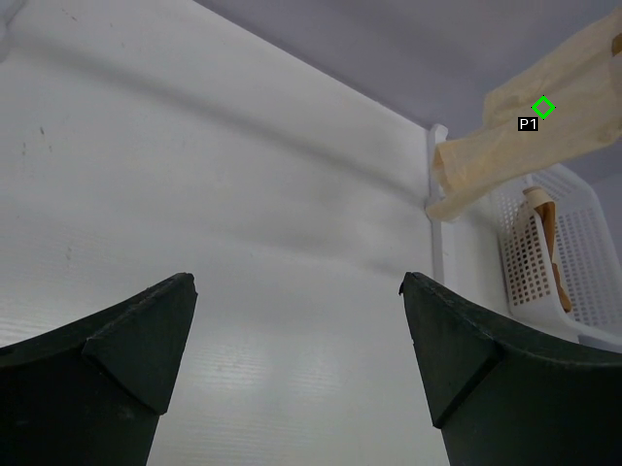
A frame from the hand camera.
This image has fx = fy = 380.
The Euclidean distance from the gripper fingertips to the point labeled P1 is 344 millimeters.
